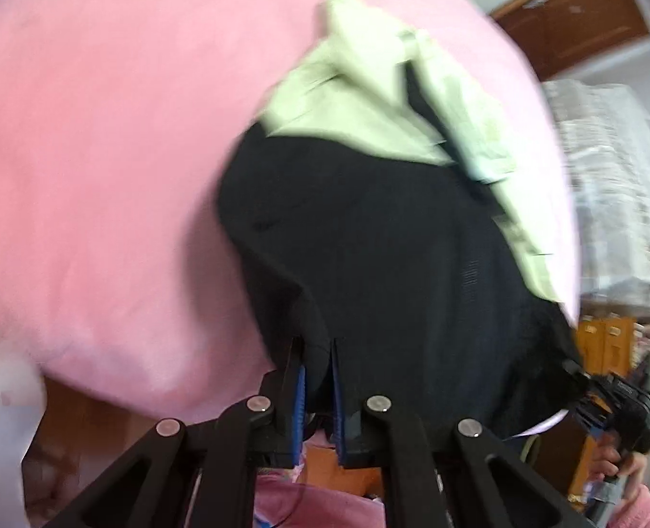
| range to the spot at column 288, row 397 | 3.1 inches |
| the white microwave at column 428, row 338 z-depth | Not in view |
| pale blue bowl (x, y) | Pale blue bowl not visible |
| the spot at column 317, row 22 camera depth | 12.1 inches |
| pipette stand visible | N |
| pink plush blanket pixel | column 91, row 171 |
